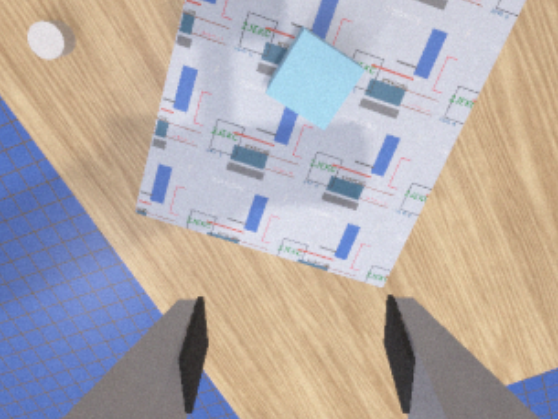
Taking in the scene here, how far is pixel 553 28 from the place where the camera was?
0.819 ft

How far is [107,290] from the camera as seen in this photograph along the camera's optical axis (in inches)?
12.89

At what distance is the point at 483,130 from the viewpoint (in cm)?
27.4

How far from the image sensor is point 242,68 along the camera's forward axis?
232mm

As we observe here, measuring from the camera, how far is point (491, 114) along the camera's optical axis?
0.270m

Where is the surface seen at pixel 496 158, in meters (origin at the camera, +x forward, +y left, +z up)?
(0.281, -0.130, 0.031)

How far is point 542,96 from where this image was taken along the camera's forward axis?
0.869 ft

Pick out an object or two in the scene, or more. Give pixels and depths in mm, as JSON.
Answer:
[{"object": "cap", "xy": [52, 39], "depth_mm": 243}, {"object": "cube", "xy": [313, 77], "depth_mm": 202}]

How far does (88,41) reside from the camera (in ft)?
0.845

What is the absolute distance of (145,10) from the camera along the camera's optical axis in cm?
25.0
